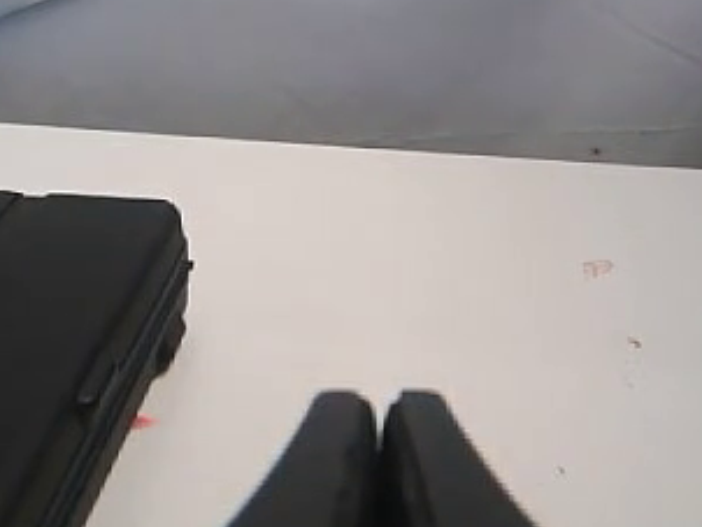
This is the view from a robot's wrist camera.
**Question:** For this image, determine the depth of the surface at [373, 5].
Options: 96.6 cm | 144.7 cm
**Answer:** 96.6 cm

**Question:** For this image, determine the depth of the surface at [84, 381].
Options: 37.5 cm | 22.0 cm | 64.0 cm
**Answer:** 37.5 cm

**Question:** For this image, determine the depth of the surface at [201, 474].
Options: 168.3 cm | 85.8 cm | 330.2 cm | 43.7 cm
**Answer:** 43.7 cm

